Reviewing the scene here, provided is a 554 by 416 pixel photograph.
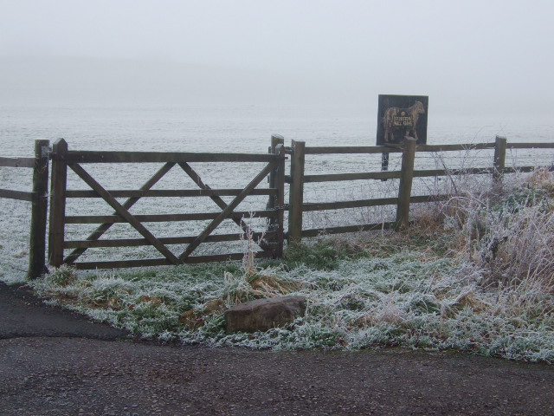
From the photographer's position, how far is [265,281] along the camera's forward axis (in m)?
7.15

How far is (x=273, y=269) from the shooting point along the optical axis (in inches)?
296

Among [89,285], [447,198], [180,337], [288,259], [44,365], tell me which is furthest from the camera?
[447,198]

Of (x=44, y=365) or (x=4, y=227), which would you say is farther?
(x=4, y=227)

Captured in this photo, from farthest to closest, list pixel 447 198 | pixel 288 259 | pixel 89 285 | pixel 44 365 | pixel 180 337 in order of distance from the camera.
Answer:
1. pixel 447 198
2. pixel 288 259
3. pixel 89 285
4. pixel 180 337
5. pixel 44 365

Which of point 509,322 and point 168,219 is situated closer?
point 509,322

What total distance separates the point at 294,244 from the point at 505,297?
3448 millimetres

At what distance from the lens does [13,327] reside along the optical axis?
600 centimetres

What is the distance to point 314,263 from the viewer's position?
27.7 feet

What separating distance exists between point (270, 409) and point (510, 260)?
4.09 m

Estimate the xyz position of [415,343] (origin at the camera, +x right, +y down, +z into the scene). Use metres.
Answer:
(1.33, 1.30, 5.81)

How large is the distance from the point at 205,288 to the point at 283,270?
4.03ft

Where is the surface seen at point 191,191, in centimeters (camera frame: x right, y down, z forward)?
(-117, -23, 831)

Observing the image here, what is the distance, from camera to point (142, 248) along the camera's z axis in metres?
9.80

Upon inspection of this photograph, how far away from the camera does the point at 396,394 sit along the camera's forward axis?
4633mm

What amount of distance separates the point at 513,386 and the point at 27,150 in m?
21.2

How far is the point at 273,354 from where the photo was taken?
5512mm

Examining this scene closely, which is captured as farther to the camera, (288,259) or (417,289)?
(288,259)

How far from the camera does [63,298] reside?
7.02 meters

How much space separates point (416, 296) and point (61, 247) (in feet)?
14.5

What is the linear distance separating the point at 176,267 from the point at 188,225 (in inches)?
137

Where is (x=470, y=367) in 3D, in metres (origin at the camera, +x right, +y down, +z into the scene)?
(1.69, 1.39, 5.28)

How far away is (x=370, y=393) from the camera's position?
4633 mm
